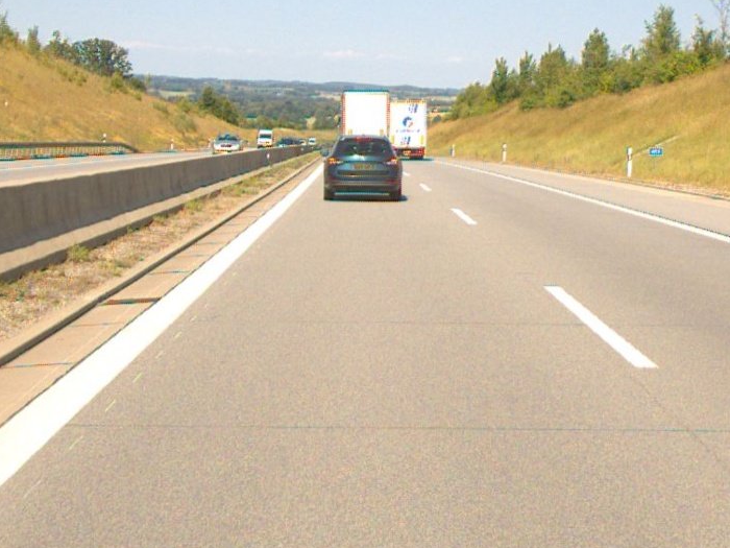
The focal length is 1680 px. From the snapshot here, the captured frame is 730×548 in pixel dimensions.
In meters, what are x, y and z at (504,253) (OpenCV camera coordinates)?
(1.83, -0.27, 22.07)

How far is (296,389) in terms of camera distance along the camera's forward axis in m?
10.2

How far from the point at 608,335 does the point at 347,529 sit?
258 inches

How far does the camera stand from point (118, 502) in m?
7.12

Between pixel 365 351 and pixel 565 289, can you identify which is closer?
pixel 365 351

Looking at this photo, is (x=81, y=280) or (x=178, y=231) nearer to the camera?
(x=81, y=280)

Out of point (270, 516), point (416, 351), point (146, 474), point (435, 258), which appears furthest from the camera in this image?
point (435, 258)

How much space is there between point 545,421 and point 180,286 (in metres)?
8.20

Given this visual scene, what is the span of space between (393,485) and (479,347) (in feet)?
15.7

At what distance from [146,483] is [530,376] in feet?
12.6

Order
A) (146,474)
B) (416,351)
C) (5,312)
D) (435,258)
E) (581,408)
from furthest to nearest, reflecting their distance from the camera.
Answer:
(435,258)
(5,312)
(416,351)
(581,408)
(146,474)

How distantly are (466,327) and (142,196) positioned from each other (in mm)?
13673

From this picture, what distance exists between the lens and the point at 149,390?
10.1 m

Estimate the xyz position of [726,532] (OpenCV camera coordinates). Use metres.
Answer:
(1.40, 0.95, 6.60)

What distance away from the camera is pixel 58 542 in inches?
255

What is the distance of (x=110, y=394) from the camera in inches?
393

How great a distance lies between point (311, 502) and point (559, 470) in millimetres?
1299

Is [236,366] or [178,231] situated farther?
[178,231]

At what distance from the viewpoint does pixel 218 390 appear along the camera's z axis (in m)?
10.1

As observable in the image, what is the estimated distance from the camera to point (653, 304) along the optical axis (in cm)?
1539

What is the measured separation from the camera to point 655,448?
8.33m

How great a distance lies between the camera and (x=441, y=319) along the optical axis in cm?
1399

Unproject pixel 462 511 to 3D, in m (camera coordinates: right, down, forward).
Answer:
(0.40, 0.92, 6.99)
